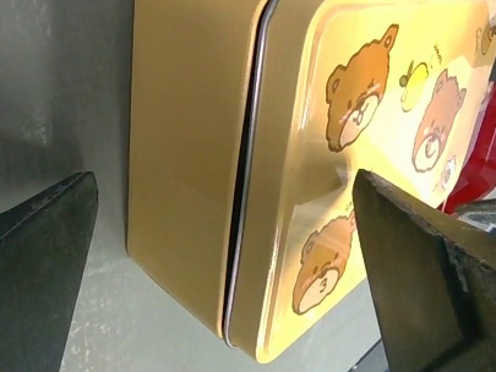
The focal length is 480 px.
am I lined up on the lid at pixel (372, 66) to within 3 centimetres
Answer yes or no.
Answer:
no
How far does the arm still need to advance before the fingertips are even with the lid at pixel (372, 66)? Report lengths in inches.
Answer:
0.7 inches in the pointing direction.
